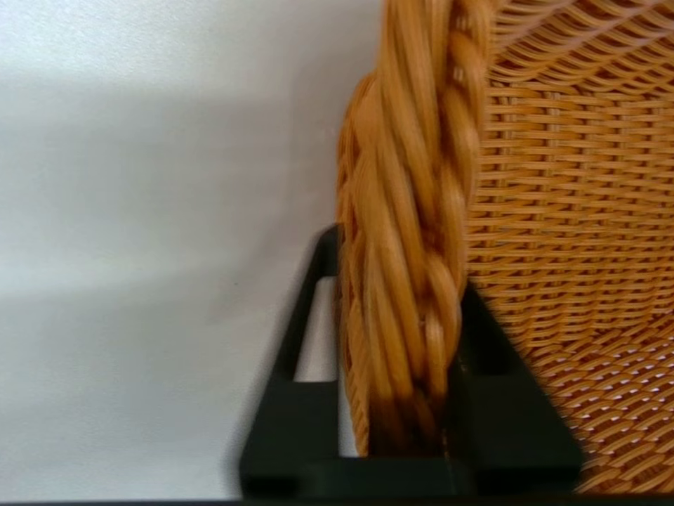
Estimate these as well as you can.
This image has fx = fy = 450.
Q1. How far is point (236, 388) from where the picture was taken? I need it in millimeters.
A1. Approx. 161 millimeters

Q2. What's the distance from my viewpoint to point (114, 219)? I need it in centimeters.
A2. Approx. 12.8 centimeters

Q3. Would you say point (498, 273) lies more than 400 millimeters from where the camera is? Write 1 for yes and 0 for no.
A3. 0

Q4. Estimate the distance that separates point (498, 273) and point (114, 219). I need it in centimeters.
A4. Approx. 13.8 centimeters

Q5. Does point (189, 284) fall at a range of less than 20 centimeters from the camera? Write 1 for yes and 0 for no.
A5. 1

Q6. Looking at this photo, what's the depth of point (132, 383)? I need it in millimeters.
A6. Approx. 144 millimeters

